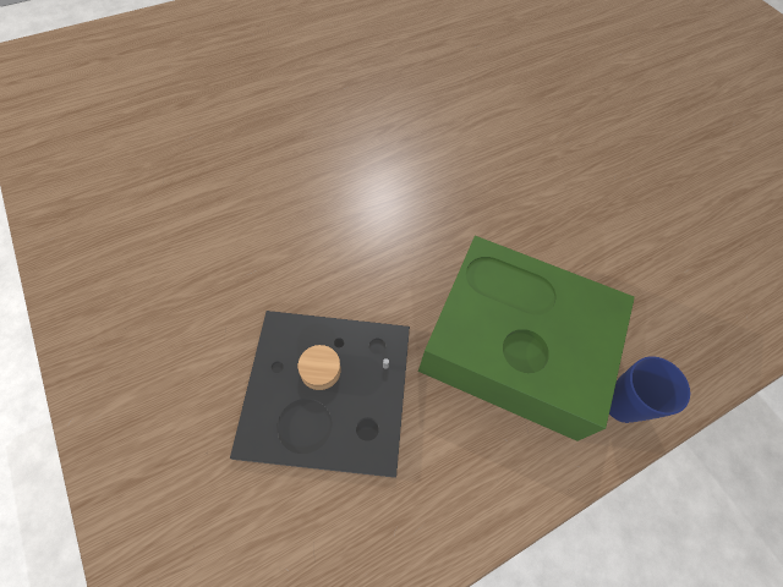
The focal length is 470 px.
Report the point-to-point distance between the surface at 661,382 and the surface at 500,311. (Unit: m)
0.169 m.

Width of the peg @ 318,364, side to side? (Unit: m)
0.041 m.

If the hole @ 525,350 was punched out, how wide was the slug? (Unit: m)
0.044 m.

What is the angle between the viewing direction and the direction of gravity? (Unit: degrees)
28°.

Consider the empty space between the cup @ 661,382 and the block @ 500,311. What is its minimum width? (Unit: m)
0.008 m.

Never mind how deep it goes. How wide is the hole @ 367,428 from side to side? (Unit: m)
0.022 m.

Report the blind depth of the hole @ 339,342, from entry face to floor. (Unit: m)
0.008 m.

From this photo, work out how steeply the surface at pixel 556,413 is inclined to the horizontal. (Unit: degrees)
89°.

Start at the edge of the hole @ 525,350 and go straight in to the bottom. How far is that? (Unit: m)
0.009 m.

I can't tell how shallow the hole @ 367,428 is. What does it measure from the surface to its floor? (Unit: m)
0.008 m.

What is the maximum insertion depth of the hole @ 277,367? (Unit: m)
0.005 m.

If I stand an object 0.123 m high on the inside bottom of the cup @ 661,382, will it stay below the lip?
No.

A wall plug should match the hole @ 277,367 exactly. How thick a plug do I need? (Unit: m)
0.012 m.

